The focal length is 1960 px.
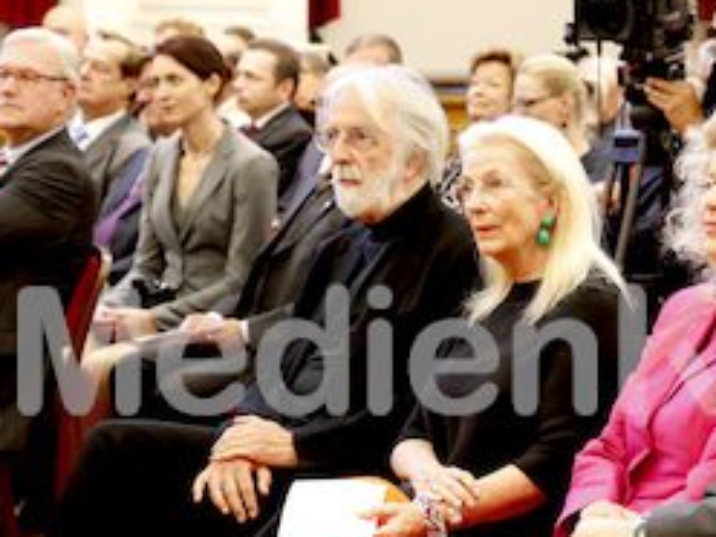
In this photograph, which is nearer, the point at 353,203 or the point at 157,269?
the point at 353,203

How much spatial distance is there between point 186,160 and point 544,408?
271 centimetres

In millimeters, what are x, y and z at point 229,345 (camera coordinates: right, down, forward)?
(-331, 198, 5068)

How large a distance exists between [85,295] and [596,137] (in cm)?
202

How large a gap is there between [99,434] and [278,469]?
34cm

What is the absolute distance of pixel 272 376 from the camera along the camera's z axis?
3672mm

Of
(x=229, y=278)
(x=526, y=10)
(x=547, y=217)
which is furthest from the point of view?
(x=526, y=10)

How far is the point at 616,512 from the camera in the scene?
113 inches

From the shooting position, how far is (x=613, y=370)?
3175 millimetres

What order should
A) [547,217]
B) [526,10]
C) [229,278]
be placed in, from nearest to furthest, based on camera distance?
[547,217] → [229,278] → [526,10]

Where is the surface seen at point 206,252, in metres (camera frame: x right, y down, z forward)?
(-0.42, -0.04, 5.51)

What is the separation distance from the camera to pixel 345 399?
3.51m

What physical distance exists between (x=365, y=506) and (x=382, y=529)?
0.07 metres

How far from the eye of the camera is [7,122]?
195 inches

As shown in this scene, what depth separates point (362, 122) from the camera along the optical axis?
3.57m

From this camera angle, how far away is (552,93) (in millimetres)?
5795

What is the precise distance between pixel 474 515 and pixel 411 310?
1.66 feet

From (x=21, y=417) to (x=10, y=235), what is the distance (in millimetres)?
473

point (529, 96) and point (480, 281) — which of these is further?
point (529, 96)

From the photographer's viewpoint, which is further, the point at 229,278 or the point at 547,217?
the point at 229,278

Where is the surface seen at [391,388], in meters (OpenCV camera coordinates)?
(0.06, 0.21, 3.47)

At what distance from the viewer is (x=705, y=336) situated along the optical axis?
3.06 m

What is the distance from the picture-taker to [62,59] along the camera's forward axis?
5025 mm
